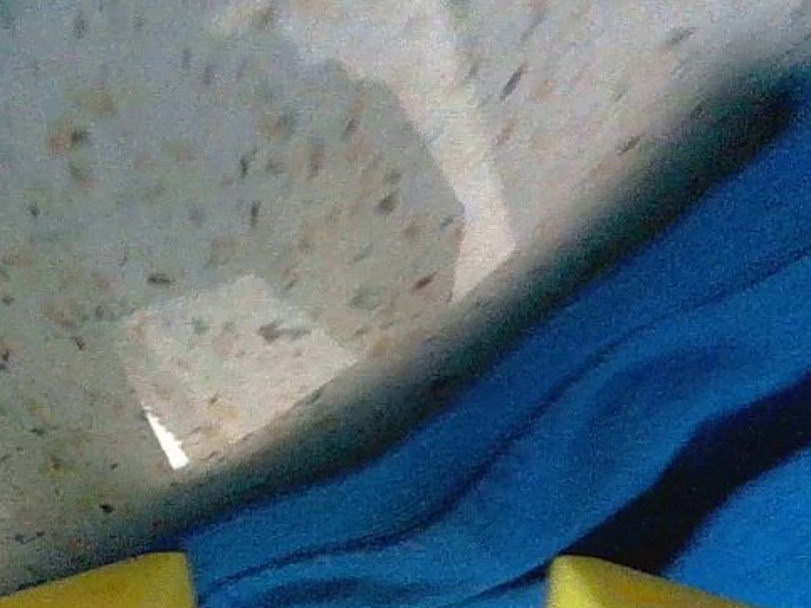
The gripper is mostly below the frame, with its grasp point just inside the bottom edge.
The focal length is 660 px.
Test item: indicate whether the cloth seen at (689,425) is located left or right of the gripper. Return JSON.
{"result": "right"}

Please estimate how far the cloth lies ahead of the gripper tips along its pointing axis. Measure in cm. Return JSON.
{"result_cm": 1.4}

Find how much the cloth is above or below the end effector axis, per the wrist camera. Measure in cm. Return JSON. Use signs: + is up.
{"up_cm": 1.9}

